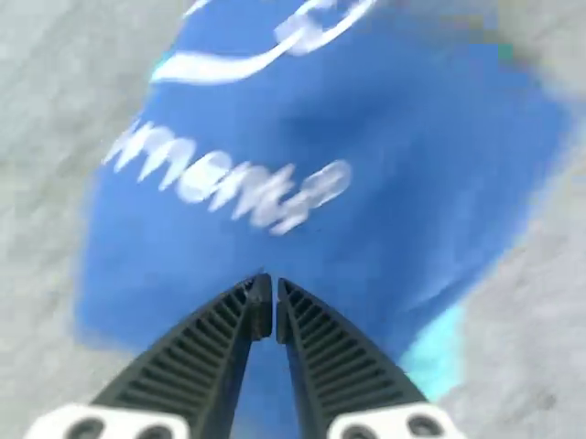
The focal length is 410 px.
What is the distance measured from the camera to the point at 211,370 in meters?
0.089

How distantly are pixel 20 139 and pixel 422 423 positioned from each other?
0.793 ft

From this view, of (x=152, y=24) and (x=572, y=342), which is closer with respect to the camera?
(x=152, y=24)

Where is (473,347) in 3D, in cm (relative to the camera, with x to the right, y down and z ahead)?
(10.6, 7.9, 25.7)

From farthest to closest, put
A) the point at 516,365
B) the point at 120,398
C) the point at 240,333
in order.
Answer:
the point at 516,365 > the point at 240,333 > the point at 120,398

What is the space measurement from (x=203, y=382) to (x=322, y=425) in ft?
0.086

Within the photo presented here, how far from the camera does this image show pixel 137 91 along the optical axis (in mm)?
225

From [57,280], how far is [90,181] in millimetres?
58

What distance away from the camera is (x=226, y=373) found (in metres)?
0.093

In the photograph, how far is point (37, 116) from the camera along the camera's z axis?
0.222 meters

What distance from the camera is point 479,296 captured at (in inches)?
10.05

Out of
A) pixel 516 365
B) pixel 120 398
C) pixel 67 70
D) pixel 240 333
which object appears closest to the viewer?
pixel 120 398

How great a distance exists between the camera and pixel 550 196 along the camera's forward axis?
253mm

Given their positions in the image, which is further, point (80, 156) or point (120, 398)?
point (80, 156)

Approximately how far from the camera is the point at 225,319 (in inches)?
4.41

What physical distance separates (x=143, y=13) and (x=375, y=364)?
21.7 centimetres

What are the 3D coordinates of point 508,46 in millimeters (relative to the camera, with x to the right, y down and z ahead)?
(119, -100, 238)

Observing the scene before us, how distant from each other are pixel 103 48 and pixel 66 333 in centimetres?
15.9

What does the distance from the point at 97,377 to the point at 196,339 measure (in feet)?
0.577

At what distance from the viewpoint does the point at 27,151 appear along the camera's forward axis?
22.4 centimetres

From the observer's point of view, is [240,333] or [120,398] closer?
[120,398]

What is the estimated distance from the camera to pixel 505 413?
0.863 ft

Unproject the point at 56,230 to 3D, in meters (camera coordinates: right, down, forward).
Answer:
(-0.136, 0.006, 0.229)
